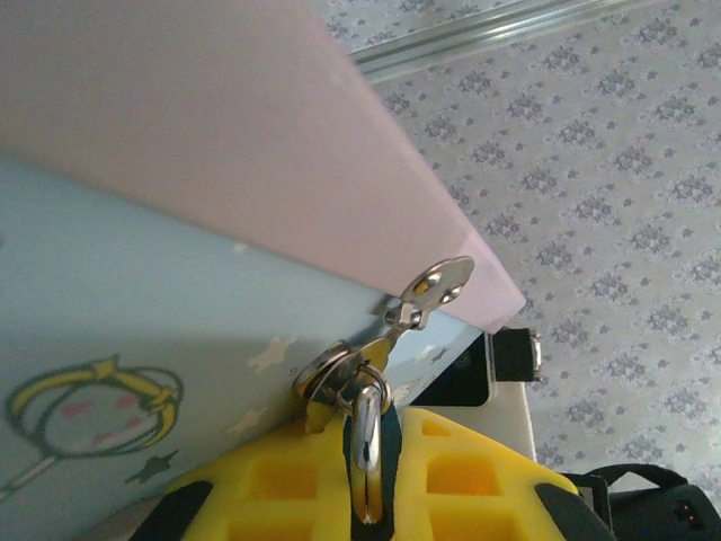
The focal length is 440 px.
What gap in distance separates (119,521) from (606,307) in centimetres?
68.6

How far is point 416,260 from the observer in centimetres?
7.1

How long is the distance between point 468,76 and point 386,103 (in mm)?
135

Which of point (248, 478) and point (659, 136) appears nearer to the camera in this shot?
point (248, 478)

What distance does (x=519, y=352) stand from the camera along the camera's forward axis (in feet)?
0.636

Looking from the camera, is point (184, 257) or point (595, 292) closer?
point (184, 257)

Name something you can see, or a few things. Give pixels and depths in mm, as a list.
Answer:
- tin (136, 316): 45 mm

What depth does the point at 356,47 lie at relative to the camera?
2.248 ft

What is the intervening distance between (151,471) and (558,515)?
5.6 centimetres

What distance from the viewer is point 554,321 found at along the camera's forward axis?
2.136 ft

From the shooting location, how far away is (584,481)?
165mm

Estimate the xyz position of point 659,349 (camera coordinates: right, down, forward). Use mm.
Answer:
(412, 111, 614)

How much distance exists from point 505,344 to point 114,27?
0.189 meters

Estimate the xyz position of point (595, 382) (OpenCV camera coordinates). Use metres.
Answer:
(0.331, 0.161, 0.633)

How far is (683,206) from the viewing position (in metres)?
0.615

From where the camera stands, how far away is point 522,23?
65.3 cm

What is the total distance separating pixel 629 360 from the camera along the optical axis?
623 mm
